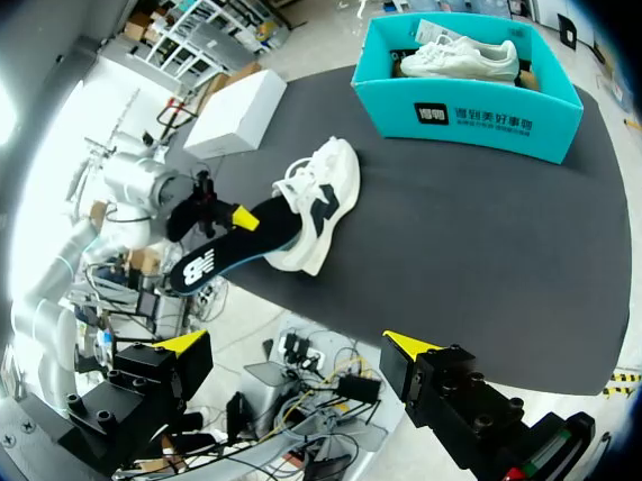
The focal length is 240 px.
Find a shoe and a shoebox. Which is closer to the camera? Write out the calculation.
Shoe: pixel (319, 188), depth ≈ 41.7 cm
Shoebox: pixel (232, 124), depth ≈ 63.0 cm
Comparison: 41.7 < 63.0
Closer: shoe
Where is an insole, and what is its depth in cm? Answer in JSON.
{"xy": [242, 245], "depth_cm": 35.6}
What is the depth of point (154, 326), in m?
1.765
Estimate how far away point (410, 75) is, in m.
0.381
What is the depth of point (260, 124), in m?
0.660
